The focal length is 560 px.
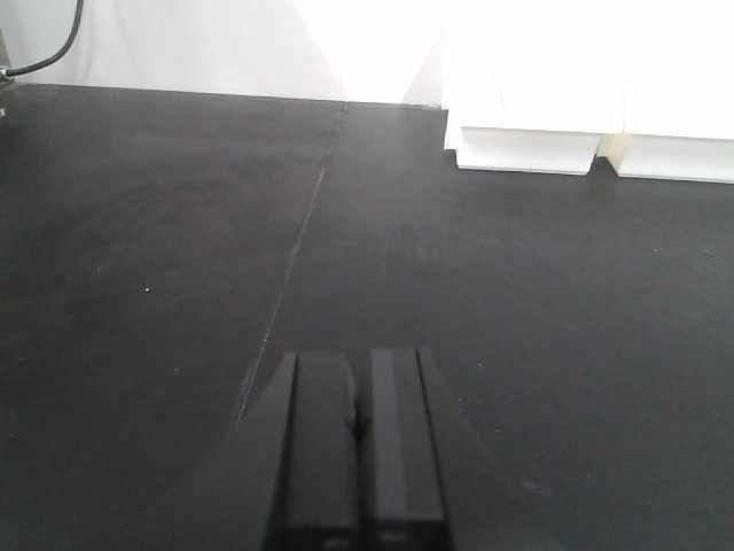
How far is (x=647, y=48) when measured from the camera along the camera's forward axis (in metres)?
0.695

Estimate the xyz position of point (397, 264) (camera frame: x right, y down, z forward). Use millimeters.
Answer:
(32, 11, 428)

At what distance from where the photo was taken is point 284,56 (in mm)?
754

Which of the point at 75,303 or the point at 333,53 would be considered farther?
the point at 333,53

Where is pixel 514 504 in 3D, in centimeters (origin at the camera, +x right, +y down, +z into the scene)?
(2.0, 3.1, 7.1)

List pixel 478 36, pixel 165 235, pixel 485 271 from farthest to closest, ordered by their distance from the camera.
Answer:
pixel 478 36
pixel 165 235
pixel 485 271

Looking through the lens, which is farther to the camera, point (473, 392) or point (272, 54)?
point (272, 54)

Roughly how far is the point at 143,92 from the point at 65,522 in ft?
2.092

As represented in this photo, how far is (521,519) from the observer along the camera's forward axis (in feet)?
0.223

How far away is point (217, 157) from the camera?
59.0 centimetres

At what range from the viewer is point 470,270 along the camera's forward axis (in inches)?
16.73

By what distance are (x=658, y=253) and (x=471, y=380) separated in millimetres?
226

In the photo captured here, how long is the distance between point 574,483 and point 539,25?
588 millimetres

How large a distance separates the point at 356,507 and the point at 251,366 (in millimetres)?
268

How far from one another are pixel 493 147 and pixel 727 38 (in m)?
0.371

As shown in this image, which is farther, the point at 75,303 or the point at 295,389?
the point at 75,303

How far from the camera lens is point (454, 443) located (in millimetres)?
83

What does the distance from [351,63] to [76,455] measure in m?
0.601

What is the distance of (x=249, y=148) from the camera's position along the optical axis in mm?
611

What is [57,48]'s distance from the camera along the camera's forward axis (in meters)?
0.770

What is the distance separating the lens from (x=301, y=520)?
0.071 meters

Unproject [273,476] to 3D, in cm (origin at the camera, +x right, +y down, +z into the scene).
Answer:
(-1.1, 3.0, 7.5)

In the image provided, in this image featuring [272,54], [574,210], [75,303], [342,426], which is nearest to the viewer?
[342,426]
